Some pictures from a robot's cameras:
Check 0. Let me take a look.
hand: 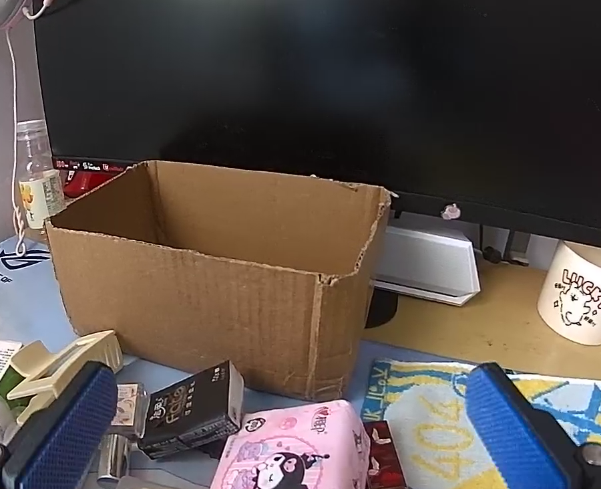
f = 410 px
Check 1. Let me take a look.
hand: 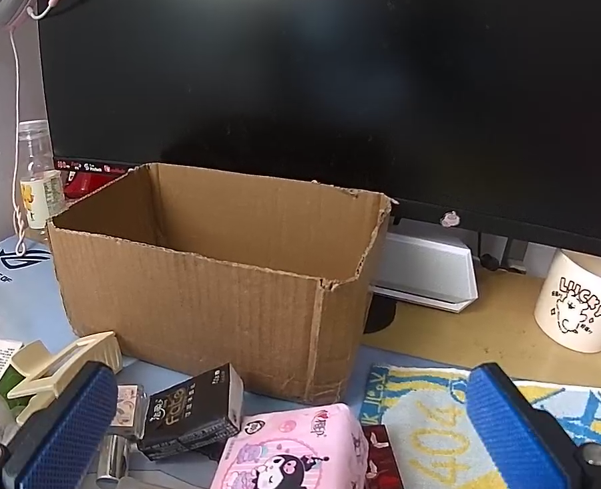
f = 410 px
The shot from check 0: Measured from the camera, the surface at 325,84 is twelve inches away.
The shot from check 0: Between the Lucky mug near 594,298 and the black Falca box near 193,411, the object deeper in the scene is the Lucky mug.
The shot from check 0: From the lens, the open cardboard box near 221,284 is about nine inches away.
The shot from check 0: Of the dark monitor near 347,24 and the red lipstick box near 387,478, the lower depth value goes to the red lipstick box.
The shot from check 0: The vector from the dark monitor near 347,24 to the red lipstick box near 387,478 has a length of twelve inches.
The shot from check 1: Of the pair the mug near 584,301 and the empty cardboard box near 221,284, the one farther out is the mug.
